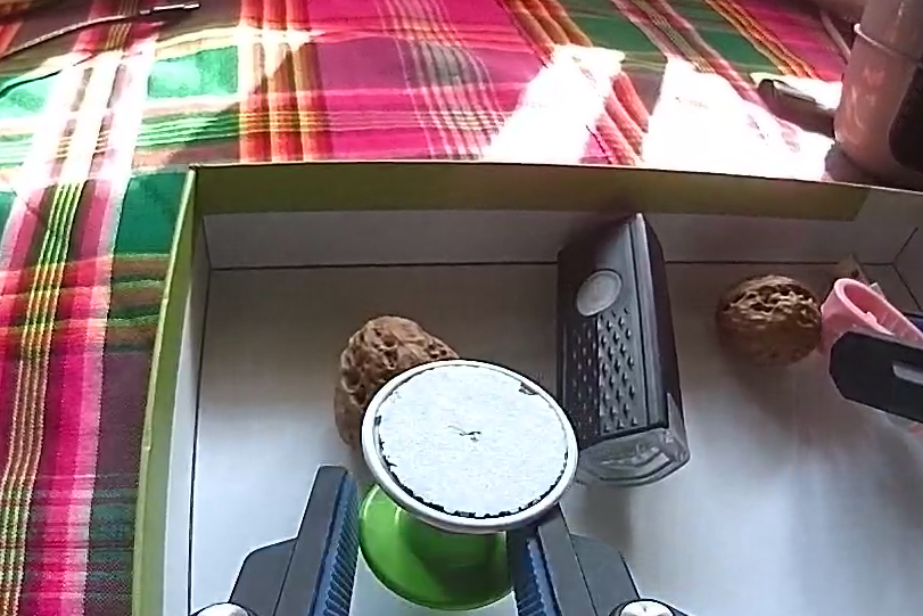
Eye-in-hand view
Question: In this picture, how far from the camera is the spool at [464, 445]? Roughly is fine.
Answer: Roughly 4 inches

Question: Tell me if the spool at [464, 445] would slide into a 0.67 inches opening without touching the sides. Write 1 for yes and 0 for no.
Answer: 0

